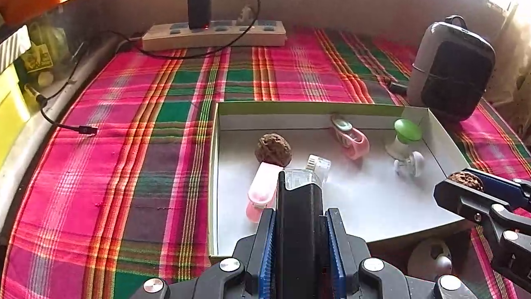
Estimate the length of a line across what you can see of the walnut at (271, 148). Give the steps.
True size ≈ 2.9 cm
Endpoints: (257, 146), (291, 152)
Apparent size = √((291 − 257)² + (152 − 146)²) = 35 px
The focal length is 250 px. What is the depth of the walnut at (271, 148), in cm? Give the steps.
Depth = focal length × true size / apparent size = 250 × 2.9 / 35 = 20.7 cm
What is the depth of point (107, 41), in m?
0.386
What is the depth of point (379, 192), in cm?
22.5
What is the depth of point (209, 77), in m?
0.320
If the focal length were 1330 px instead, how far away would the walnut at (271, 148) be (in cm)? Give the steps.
Depth = focal length × true size / apparent size = 1330 × 2.9 / 35 = 110.2 cm
